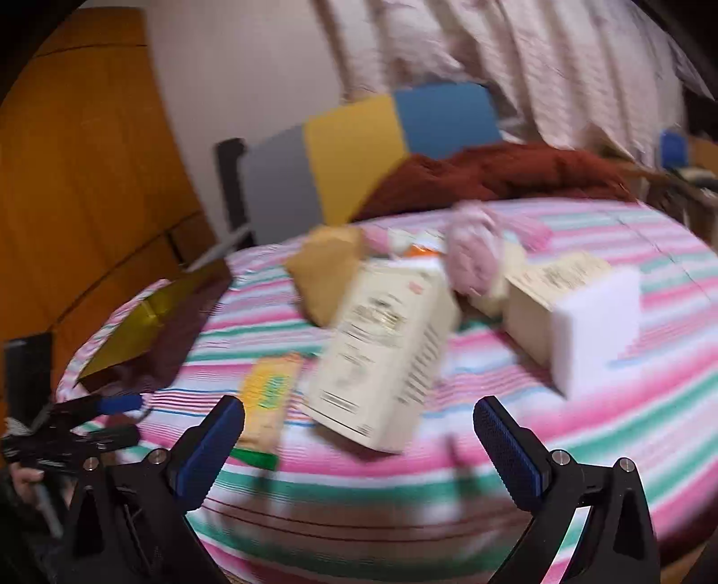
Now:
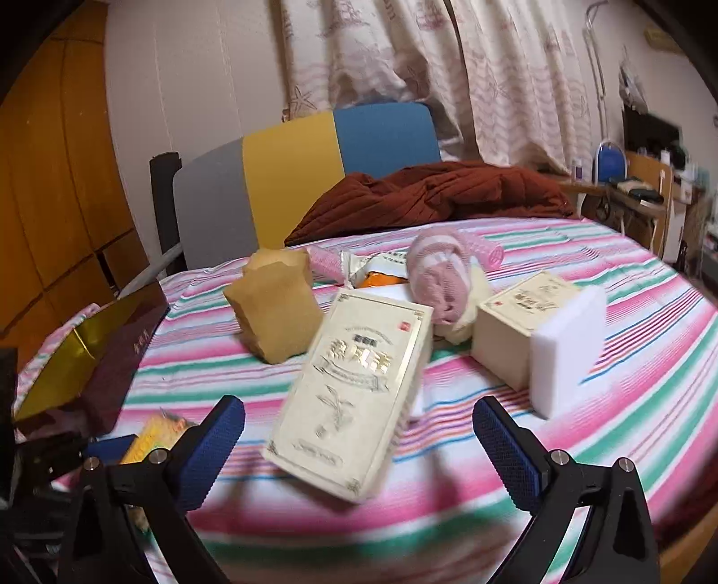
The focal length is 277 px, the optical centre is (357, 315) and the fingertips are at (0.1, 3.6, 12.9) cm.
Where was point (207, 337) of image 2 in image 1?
[269, 305]
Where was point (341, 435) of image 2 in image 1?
[360, 387]
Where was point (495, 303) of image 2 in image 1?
[524, 278]
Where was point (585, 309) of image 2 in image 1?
[614, 288]
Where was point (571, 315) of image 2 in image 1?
[596, 293]
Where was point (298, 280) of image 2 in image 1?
[351, 254]
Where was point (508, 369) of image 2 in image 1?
[533, 344]
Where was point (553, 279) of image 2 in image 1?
[588, 258]
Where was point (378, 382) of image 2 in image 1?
[392, 339]
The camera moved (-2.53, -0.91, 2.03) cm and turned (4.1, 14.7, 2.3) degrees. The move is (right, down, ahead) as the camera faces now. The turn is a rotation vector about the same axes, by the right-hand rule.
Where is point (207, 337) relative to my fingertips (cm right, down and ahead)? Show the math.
In image 1: (269, 305)
Lens distortion: too large to triangulate
Estimated depth ~ 29.7 cm
Right of the camera ~ -18.0 cm
Down from the camera ~ 2.6 cm
Offset = (right, down, depth) - fingertips = (-18.0, 2.6, 29.7) - (0.1, 3.6, 12.9) = (-18.1, -1.0, 16.8) cm
Between the fingers? no
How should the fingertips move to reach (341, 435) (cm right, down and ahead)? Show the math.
In image 1: (360, 387)
Lens distortion: small
Corrected for the turn = (360, 387) rotated by (-4.1, -14.7, -2.3) degrees = (290, 412)
Shift in x = 290 - 341 = -51 px
Pixels from centre = 290 - 357 = -67 px
Depth = (focal length * move right - pixels from centre * move ahead) / shift = (277 * (-2.53) - (-67) * 2.03) / (-51) = (-700.81 - (-136.01)) / (-51) = -564.8 / (-51) = 11.1 cm
Right of the camera ~ -0.7 cm
Down from the camera ~ 5.2 cm
Offset = (right, down, depth) - fingertips = (-0.7, 5.2, 11.1) - (0.1, 3.6, 12.9) = (-0.8, 1.6, -1.8) cm
Between the fingers? maybe
